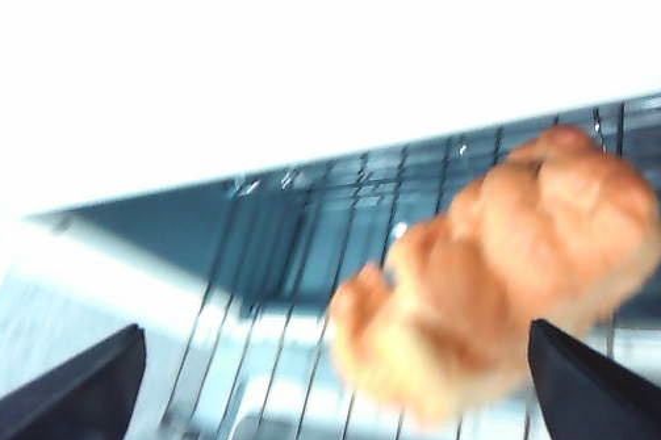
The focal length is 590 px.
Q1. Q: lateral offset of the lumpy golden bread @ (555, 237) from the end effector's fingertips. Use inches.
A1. 2.3 in to the right.

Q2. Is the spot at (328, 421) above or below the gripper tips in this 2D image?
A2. Below.

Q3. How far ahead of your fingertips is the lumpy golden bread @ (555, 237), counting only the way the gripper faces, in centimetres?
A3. 4.2 cm.

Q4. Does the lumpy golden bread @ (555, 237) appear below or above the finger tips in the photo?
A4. Above.

